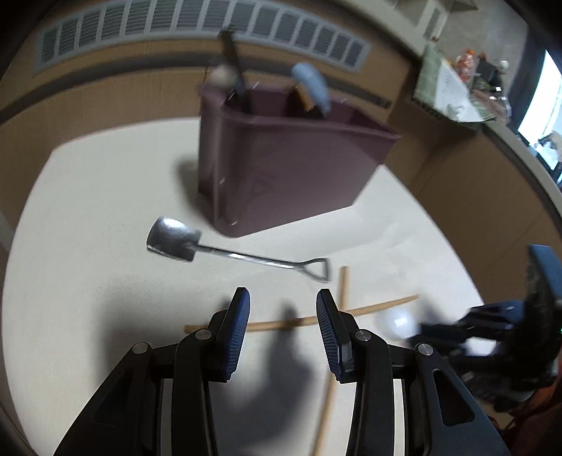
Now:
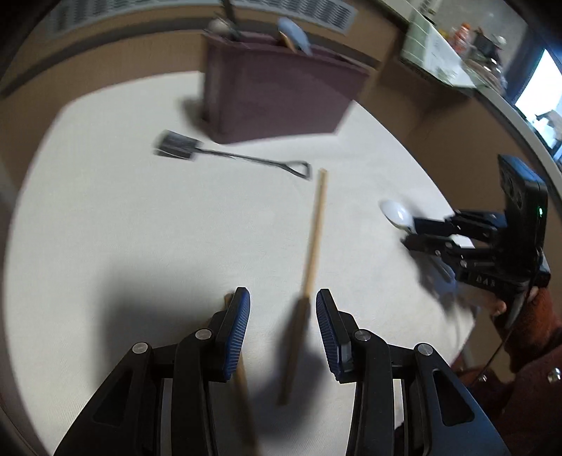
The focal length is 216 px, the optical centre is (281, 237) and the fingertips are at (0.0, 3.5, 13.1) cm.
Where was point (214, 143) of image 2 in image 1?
[218, 236]
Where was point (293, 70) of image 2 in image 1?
[312, 146]
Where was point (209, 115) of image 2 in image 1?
[209, 195]
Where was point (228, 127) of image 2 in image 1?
[234, 216]
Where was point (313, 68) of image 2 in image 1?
[339, 141]
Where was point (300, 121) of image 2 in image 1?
[318, 202]
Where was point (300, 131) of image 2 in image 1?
[317, 212]
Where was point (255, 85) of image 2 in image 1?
[265, 168]
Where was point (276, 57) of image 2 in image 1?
[292, 131]
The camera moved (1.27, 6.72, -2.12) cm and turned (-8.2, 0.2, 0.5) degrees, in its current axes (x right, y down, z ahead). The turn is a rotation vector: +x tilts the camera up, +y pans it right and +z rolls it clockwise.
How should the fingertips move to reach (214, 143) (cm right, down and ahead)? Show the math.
Match in image 1: (218, 236)
Lens distortion: too large to triangulate
Estimated depth ≈ 19.4 cm
Right of the camera ≈ -6.7 cm
Down from the camera ≈ -9.3 cm
From the fingertips = (right, down, depth) − fingertips = (-6.7, -9.3, 19.4) − (0.0, 3.5, 13.1) = (-6.7, -12.8, 6.3) cm
Between the fingers? no
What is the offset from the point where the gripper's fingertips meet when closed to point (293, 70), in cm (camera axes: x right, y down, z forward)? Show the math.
Match in image 1: (312, 146)
Lens distortion: too large to triangulate
Estimated depth ≈ 15.0 cm
Right of the camera ≈ 1.1 cm
Down from the camera ≈ -14.9 cm
From the fingertips = (right, down, depth) − fingertips = (1.1, -14.9, 15.0) − (0.0, 3.5, 13.1) = (1.1, -18.4, 1.9) cm
Between the fingers? no
